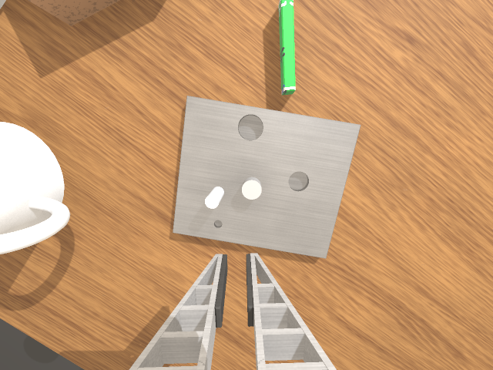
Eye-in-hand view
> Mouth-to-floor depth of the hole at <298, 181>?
0.005 meters
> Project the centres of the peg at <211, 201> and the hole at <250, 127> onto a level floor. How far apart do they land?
0.053 meters
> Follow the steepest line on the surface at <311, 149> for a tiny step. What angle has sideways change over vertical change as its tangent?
90 deg
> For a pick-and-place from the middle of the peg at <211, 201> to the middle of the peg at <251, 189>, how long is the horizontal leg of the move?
0.026 meters
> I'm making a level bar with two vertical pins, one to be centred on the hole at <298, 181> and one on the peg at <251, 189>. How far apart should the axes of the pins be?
0.035 meters
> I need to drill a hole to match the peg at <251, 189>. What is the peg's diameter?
0.014 meters
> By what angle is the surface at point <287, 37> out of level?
1 deg
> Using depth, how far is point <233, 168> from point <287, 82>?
0.069 meters
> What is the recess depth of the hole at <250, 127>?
0.007 meters
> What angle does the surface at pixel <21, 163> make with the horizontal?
90 deg
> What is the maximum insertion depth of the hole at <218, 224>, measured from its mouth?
0.003 meters
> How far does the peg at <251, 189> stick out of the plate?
0.012 meters
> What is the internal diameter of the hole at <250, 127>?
0.018 meters
